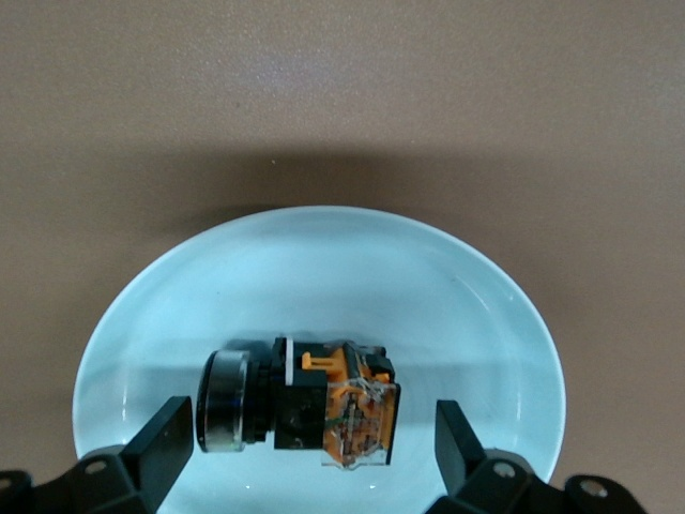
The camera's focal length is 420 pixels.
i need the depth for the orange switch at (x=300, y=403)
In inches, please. 5.5 in.
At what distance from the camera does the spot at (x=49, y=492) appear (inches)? Its depth is about 4.0 in.
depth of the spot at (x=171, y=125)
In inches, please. Its depth is about 5.4 in.
